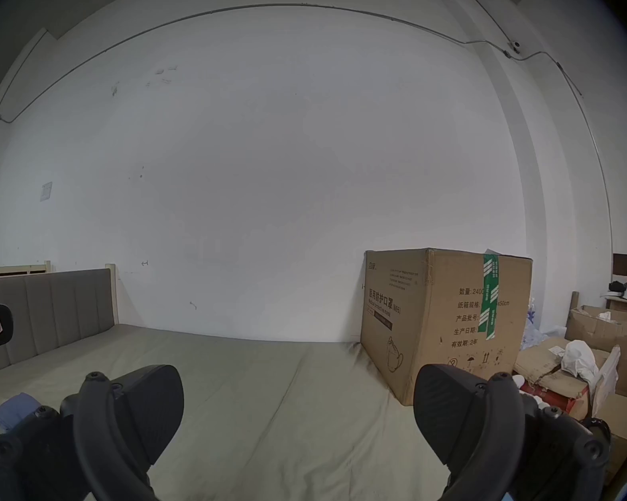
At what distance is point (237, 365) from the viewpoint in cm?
80.4

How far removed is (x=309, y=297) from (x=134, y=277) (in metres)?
1.066

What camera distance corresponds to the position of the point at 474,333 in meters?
0.584

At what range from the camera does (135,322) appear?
1.062 m

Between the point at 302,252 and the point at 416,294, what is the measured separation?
66.5 cm

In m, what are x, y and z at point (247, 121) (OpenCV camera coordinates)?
(-0.376, -0.773, 1.166)

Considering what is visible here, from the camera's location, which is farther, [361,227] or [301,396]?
[361,227]

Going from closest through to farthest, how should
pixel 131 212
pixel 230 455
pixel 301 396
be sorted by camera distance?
pixel 230 455 < pixel 301 396 < pixel 131 212

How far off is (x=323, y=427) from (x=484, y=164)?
1.849 meters

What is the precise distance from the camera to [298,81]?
1.200 metres

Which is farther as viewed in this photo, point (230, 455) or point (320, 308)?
point (320, 308)

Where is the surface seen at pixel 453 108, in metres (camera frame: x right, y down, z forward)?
(1.071, -1.084, 1.288)

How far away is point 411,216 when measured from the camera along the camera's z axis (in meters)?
1.231

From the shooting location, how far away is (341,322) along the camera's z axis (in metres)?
1.180

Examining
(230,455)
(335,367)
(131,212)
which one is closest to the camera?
(230,455)

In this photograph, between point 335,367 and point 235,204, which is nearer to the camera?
point 335,367

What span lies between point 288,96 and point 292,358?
145.9 centimetres

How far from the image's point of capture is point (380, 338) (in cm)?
87.9

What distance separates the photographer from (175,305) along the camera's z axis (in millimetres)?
1097

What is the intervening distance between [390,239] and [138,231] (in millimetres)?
1481

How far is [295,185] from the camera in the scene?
1.180 metres

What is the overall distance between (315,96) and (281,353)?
146.8 cm

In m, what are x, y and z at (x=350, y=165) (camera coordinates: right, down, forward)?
(0.211, -0.476, 1.208)
